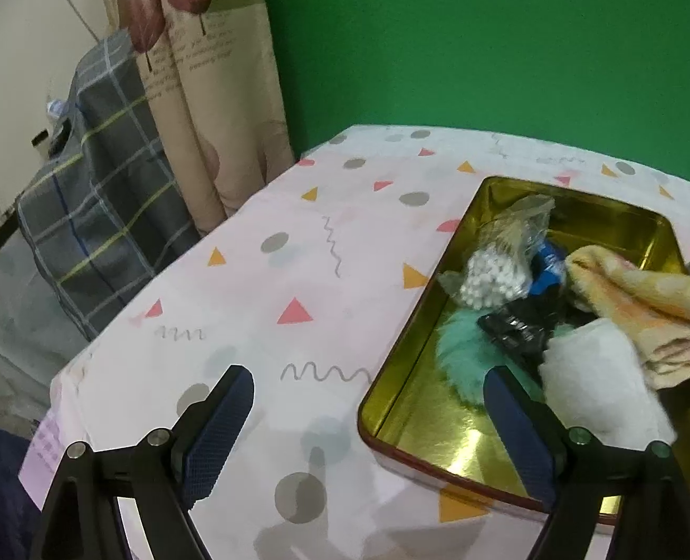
I want to know how far the gold tin floor located at 468,455 is from the camera.

14.6 cm

How far from the camera would you say the point at 336,463 is?

16.3 cm

What is the distance between the camera and the point at 565,177?

30.4 cm

Please report how much more distance separates the camera from the tablecloth located at 318,450 than from the point at 480,496.

6.7 cm

In terms of distance to the camera, which is greater: the point at 296,355 or the point at 455,295?

the point at 296,355

